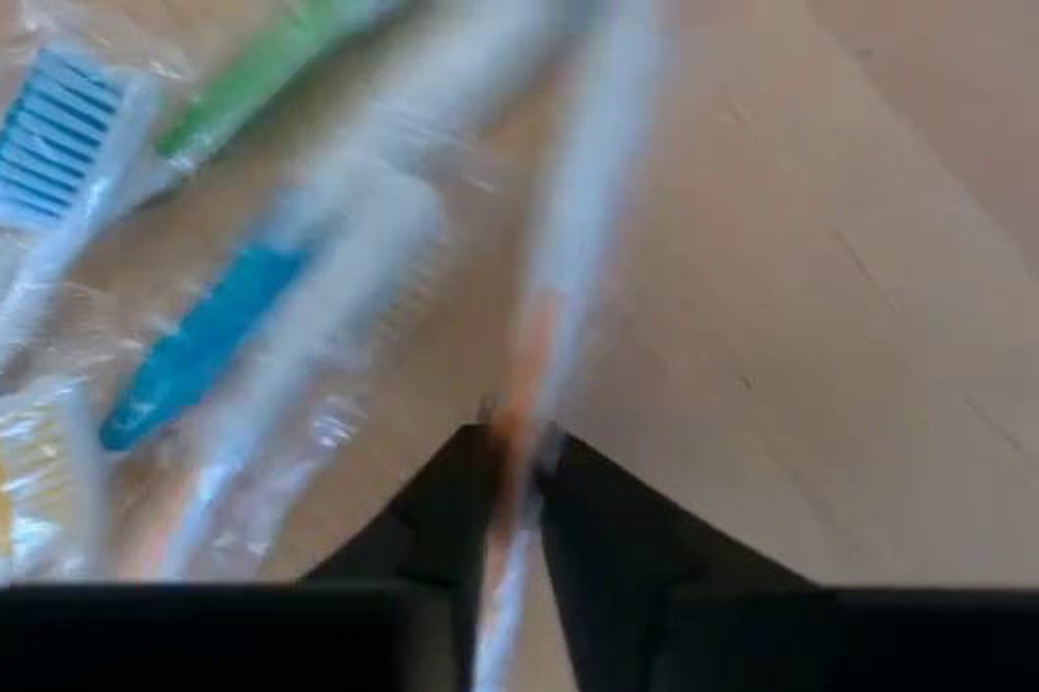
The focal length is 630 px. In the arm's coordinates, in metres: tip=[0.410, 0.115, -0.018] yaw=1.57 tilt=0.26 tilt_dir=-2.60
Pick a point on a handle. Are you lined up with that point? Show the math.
Handle: at (519, 398)
Going straight down, the gripper lands at: (520, 455)
Offset right in the picture ≈ 0.000 m
Offset up in the picture ≈ 0.013 m
Picture right, in the arm's axes = (cos(yaw), sin(yaw)) = (cos(1.57), sin(1.57)) = (0.001, 1.000)
Picture up, in the arm's axes = (-sin(yaw), cos(yaw)) = (-1.000, 0.001)
Move = offset right × picture right + offset up × picture up = 0.000 × (0.001, 1.000) + 0.013 × (-1.000, 0.001) = (-0.013, 0.000) m
Target = tip + move = (0.410, 0.115) + (-0.013, 0.000) = (0.397, 0.115) m
Length of the move = √((-0.013)² + 0.000²) = 0.013 m
Lined up (within 0.02 m)? 0.013 < 0.02, so yes
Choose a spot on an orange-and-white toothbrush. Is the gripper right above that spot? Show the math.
Orange-and-white toothbrush: at (564, 254)
Going straight down, the gripper lands at: (520, 455)
Offset right in the picture ≈ 0.006 m
Offset up in the picture ≈ 0.034 m
Picture right, in the arm's axes = (cos(yaw), sin(yaw)) = (cos(1.57), sin(1.57)) = (0.001, 1.000)
Picture up, in the arm's axes = (-sin(yaw), cos(yaw)) = (-1.000, 0.001)
Move = offset right × picture right + offset up × picture up = 0.006 × (0.001, 1.000) + 0.034 × (-1.000, 0.001) = (-0.034, 0.006) m
Target = tip + move = (0.410, 0.115) + (-0.034, 0.006) = (0.376, 0.121) m
Length of the move = √((-0.034)² + 0.006²) = 0.035 m
Lined up (within 0.02 m)? 0.035 ≥ 0.02, so no
